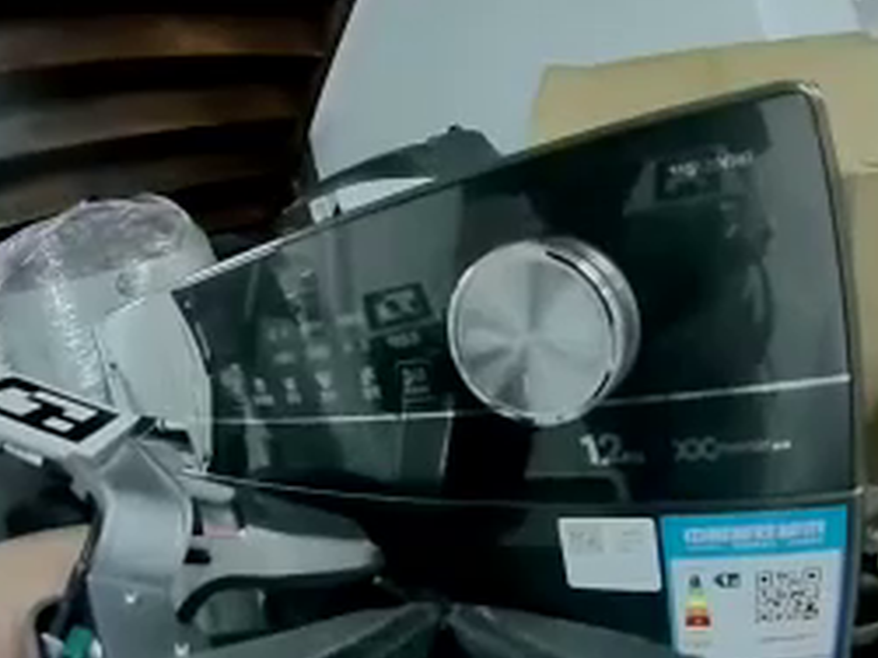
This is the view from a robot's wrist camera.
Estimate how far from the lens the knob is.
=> About 17.2 cm.
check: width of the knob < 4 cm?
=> No.
